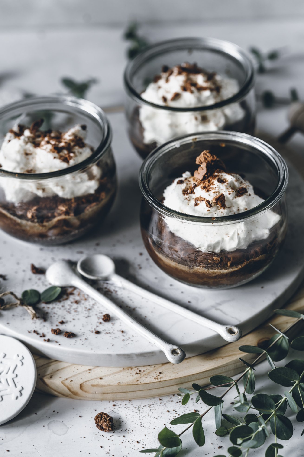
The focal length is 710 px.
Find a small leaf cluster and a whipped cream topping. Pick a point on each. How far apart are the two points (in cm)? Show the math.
Small leaf cluster: at (41, 297), depth ≈ 41.5 cm
Whipped cream topping: at (215, 205), depth ≈ 38.5 cm
Difference across the image ≈ 11.2 cm
Depth difference = 41.5 - 38.5 = 3.0 cm
Straight-line distance = √(difference across the image² + depth difference²) = √(11.2² + 3.0²) = 11.6 cm
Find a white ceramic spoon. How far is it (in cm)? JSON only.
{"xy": [108, 273], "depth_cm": 42.2}
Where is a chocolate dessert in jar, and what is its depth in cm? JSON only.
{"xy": [213, 208], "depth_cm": 38.4}
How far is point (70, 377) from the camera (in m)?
0.389
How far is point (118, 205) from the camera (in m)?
0.475
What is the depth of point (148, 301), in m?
0.411
